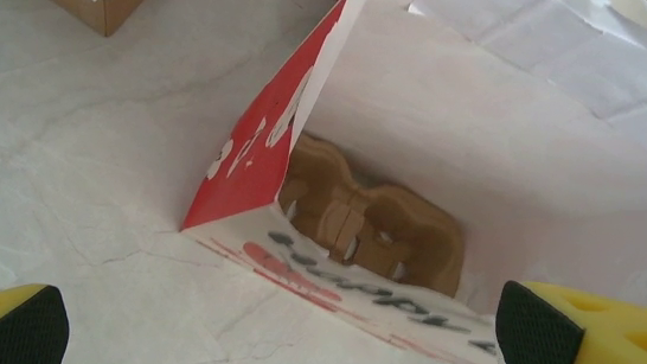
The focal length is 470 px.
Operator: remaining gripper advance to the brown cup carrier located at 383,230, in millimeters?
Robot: about 250 millimeters
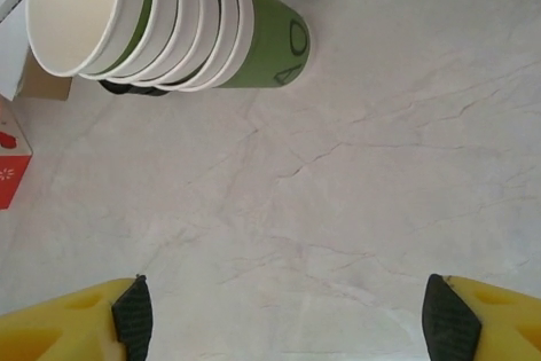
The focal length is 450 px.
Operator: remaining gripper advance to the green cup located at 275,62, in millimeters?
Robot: about 238 millimeters
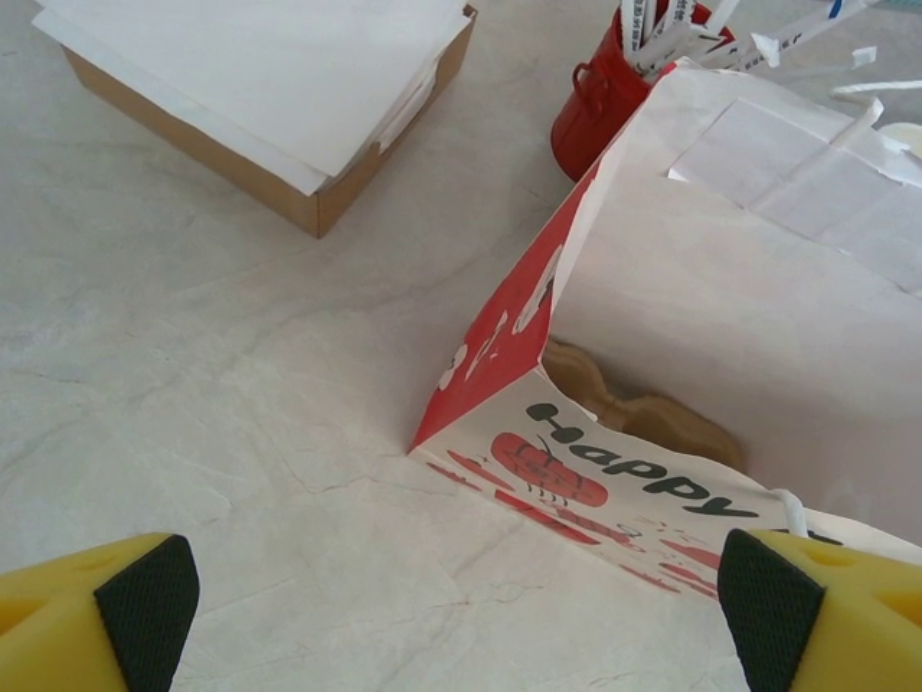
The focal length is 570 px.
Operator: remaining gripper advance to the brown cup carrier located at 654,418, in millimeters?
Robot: about 252 millimeters
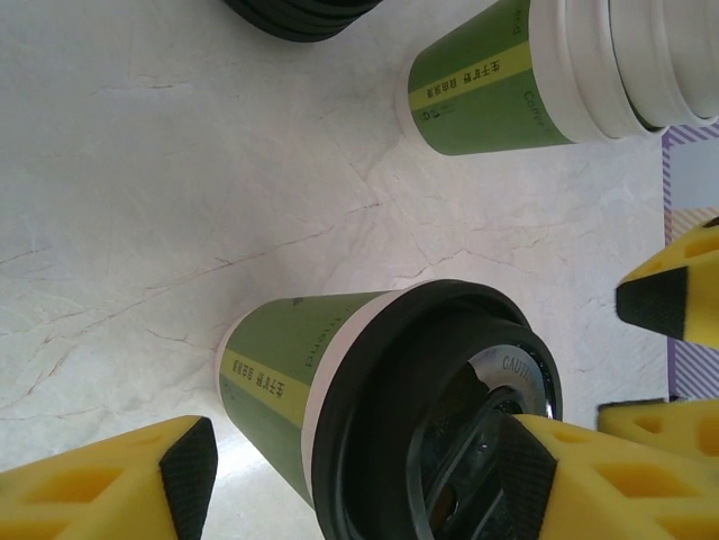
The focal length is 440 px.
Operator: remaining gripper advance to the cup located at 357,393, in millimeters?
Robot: about 12 millimeters
